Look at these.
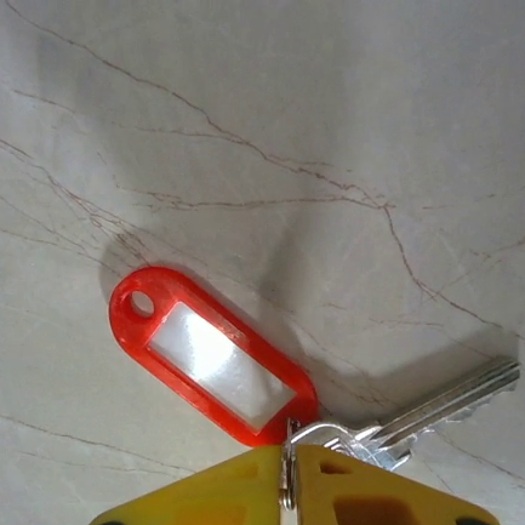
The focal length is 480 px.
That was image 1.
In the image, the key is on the right.
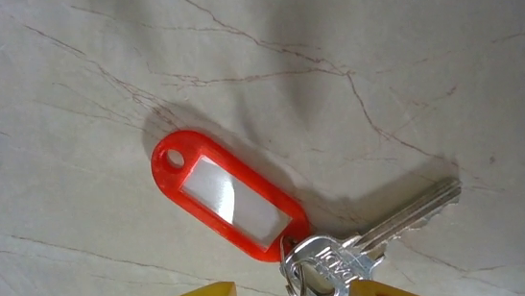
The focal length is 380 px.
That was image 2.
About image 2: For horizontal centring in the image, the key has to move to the left.
